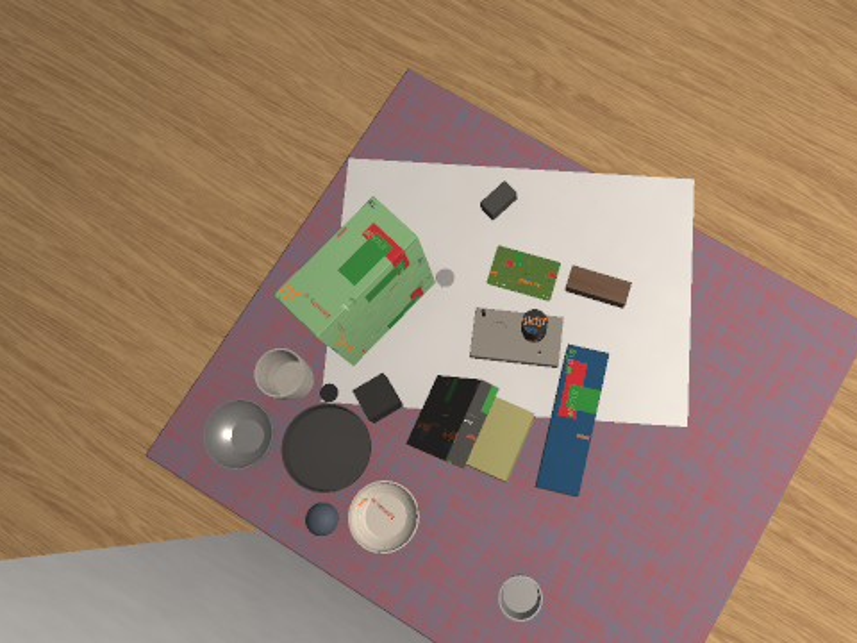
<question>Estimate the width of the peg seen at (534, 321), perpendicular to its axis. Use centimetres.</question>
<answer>3.1</answer>
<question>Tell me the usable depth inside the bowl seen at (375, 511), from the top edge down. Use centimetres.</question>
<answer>1.9</answer>
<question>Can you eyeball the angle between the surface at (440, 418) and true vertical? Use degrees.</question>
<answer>24</answer>
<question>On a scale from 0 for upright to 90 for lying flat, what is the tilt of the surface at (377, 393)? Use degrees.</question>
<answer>90</answer>
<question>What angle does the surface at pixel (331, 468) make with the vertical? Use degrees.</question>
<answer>90</answer>
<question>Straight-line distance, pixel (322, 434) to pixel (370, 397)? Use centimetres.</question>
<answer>8.6</answer>
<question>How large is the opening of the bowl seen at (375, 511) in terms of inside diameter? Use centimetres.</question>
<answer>8.2</answer>
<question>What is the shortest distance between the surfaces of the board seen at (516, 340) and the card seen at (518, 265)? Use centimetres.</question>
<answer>2.3</answer>
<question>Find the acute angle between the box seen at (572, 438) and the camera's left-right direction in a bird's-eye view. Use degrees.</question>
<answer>76</answer>
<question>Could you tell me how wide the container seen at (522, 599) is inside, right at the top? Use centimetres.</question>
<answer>4.6</answer>
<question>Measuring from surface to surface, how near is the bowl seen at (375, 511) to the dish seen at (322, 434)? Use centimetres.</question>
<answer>1.3</answer>
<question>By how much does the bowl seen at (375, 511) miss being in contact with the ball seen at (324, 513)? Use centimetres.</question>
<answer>1.2</answer>
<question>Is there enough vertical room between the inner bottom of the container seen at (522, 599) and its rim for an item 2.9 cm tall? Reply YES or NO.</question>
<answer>YES</answer>
